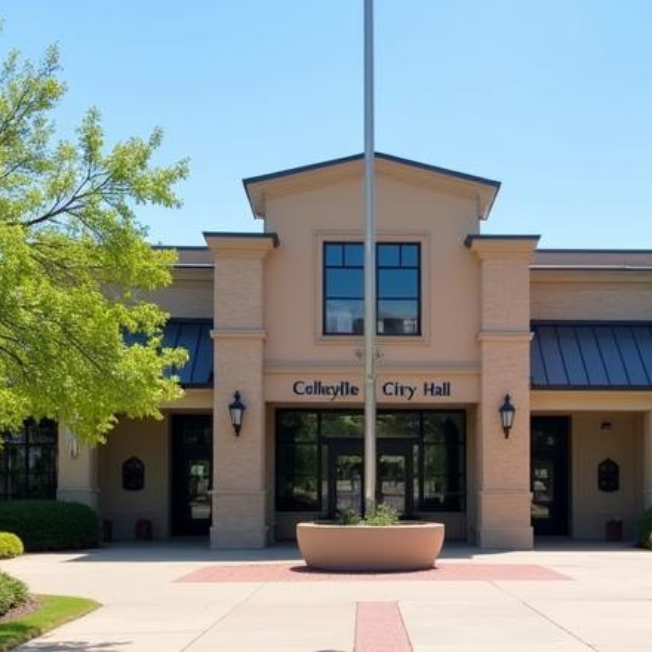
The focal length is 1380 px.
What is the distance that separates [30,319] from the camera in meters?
16.7

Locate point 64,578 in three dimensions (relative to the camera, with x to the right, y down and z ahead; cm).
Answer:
(-467, 447, 2531)

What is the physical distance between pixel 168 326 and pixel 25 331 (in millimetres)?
18352

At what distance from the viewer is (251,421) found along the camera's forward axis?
3247 centimetres

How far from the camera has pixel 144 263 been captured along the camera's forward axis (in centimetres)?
1761

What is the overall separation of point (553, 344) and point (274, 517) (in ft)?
27.3

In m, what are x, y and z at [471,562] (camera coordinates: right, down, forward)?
(2.93, 4.69, 28.19)

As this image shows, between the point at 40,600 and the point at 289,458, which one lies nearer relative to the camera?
the point at 40,600

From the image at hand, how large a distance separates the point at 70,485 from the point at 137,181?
1777 cm

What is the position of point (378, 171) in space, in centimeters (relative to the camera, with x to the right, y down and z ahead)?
(127, -373, 3299)

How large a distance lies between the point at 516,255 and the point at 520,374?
9.23 ft

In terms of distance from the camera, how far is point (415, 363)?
3314 cm

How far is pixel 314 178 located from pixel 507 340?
19.7 feet

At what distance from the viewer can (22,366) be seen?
17098 millimetres

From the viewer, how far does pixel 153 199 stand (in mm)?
17453

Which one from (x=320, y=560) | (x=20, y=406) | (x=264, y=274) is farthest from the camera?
(x=264, y=274)

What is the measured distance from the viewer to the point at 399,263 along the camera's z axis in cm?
3351

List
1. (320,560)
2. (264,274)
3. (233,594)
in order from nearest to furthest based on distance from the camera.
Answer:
(233,594) → (320,560) → (264,274)

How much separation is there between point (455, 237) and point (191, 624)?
56.9 ft

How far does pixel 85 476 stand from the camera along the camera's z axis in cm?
3383

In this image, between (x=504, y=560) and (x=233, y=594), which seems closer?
(x=233, y=594)

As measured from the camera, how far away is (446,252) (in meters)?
33.4

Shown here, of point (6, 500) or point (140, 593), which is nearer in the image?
point (140, 593)
